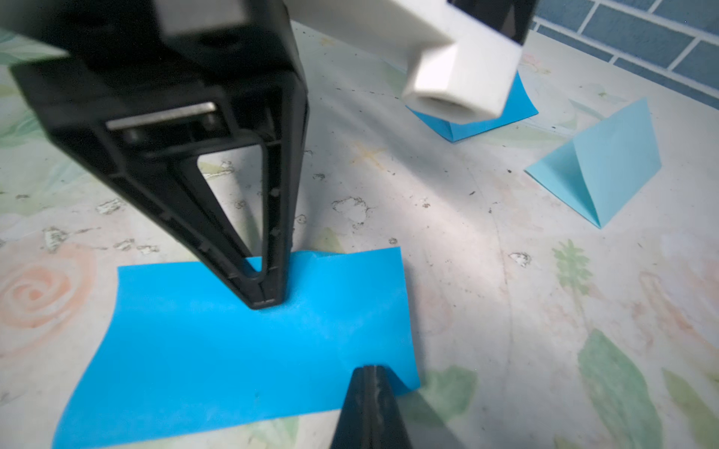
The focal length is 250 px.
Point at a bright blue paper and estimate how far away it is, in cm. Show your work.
Pixel: (233, 350)
Endpoints: (92, 360), (409, 314)
Size in pixels = sqrt((409 - 92)^2 + (360 - 314)^2) = 320 px
Physical size: about 12.4 cm
Depth = focal length * physical size / size in pixels = 250 * 12.4 / 320 = 9.7 cm
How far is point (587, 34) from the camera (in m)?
0.386
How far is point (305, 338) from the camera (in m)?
0.105
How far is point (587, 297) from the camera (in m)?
0.136
